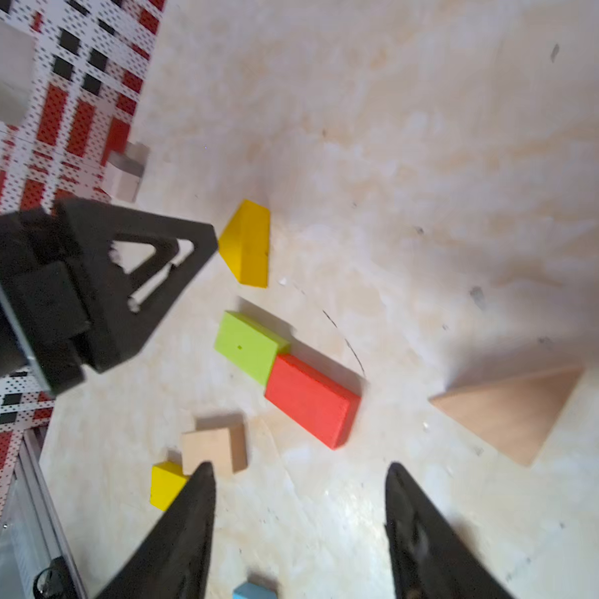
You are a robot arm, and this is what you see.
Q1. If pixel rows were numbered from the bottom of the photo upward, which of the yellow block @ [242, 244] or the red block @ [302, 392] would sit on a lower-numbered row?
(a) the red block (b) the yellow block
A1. a

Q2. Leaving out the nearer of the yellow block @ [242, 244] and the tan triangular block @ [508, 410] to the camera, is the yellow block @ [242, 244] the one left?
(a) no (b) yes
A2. b

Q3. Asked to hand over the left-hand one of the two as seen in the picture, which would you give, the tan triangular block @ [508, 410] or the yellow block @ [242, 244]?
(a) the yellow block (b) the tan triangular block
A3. a

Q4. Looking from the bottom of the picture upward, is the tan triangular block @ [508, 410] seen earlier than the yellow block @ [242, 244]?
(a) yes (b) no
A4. a

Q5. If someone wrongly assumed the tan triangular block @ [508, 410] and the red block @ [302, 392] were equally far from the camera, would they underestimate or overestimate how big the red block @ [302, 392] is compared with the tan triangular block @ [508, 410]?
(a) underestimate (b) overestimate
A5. a

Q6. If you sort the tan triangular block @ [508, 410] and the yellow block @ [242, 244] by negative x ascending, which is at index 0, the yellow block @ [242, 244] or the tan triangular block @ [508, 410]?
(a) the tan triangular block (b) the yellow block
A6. a

